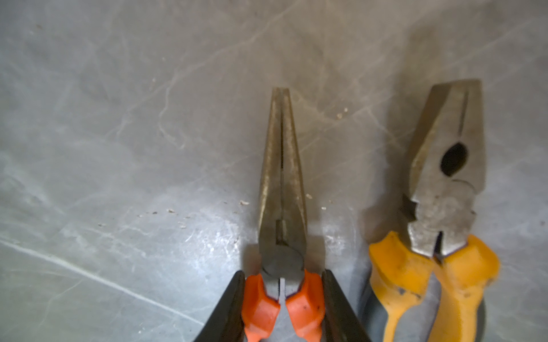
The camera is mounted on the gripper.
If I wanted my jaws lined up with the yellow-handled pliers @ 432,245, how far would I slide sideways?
Maybe 57 mm to the right.

